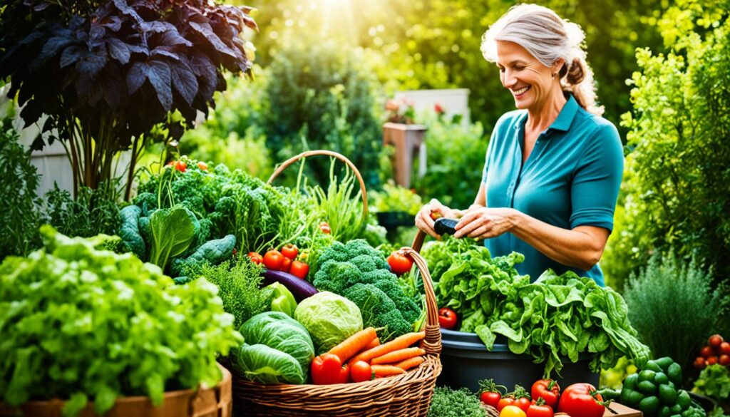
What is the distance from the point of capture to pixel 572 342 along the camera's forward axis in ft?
9.34

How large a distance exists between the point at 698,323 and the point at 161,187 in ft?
12.0

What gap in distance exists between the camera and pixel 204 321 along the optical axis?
177cm

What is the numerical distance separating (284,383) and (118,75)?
52.4 inches

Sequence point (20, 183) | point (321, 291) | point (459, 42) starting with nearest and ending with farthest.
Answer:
point (20, 183) → point (321, 291) → point (459, 42)

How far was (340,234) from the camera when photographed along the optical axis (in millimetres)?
3666

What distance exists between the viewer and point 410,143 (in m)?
8.70

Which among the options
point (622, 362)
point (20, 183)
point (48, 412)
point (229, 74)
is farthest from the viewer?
point (229, 74)

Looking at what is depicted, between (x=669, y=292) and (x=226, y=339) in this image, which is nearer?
(x=226, y=339)

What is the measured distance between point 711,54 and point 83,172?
13.3 ft

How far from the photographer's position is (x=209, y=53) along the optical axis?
9.81ft

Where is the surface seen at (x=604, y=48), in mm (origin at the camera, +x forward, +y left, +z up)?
(17969, -6247, 4177)

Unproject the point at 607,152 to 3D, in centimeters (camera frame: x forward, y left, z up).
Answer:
(315, -111, 26)

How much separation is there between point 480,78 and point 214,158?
39.9 feet

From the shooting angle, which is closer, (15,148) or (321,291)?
(15,148)

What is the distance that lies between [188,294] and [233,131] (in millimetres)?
8184

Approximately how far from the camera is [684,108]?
190 inches

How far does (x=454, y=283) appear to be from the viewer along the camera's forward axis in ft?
10.2

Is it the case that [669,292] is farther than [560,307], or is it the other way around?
[669,292]

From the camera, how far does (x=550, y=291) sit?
295 centimetres

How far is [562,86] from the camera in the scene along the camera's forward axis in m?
3.47

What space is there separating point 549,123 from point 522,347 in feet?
3.91

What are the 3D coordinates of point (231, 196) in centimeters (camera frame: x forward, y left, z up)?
(298, 58, 5)
